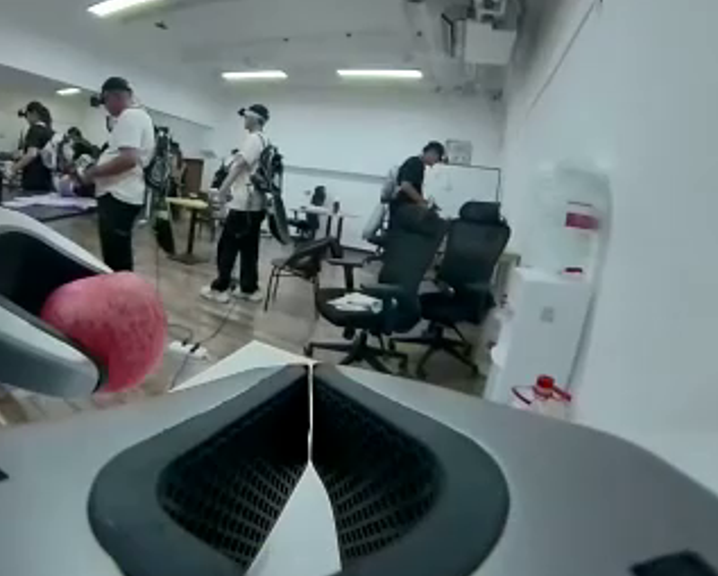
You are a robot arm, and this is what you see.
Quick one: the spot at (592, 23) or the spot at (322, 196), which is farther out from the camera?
The spot at (322, 196).
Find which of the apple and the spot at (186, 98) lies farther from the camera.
The spot at (186, 98).
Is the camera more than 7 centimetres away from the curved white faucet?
Curved white faucet not visible.
